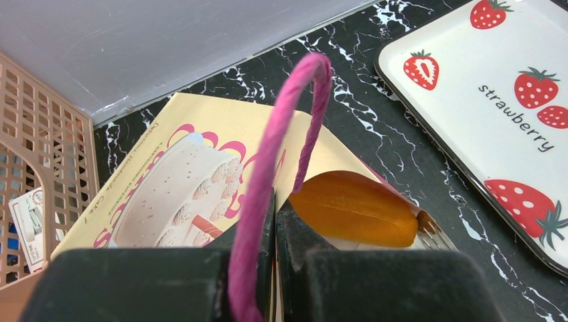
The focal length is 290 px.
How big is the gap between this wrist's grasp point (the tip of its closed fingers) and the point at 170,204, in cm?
8.6

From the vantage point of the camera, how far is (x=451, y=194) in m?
0.331

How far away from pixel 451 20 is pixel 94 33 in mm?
499

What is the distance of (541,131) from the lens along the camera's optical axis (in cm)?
33.9

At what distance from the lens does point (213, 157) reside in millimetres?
201

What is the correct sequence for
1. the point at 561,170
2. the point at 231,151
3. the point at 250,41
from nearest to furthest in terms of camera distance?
the point at 231,151
the point at 561,170
the point at 250,41

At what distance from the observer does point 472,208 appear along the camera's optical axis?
1.055 ft

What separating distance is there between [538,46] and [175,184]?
1.603 feet

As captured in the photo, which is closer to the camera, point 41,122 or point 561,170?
point 561,170

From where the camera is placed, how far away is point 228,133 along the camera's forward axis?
20.6 centimetres

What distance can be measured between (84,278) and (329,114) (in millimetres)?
389

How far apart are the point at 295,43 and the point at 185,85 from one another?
190 millimetres

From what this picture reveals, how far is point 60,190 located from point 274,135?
388 mm

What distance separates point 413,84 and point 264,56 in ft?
0.748

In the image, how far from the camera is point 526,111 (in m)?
0.352

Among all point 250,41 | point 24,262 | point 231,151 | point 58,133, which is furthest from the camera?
point 250,41

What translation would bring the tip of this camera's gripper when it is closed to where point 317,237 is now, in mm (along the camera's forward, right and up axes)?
(-61, 14, -4)

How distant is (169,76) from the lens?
465 millimetres

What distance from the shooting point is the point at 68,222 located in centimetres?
33.5

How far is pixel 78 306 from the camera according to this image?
0.098 ft

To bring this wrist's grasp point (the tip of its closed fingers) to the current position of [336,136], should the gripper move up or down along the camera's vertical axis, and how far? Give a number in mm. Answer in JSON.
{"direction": "up", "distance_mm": 55}

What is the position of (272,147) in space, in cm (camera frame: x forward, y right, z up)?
(6.5, -0.1, 0.4)

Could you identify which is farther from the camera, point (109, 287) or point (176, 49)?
point (176, 49)

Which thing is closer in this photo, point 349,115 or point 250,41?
point 349,115

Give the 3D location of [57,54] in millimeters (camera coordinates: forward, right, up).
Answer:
(380, -294, 145)

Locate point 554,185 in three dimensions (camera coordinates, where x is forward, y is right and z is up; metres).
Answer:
(0.313, 0.303, -0.024)

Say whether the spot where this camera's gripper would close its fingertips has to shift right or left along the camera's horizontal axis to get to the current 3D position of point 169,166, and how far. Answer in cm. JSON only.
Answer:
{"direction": "left", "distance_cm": 7.9}
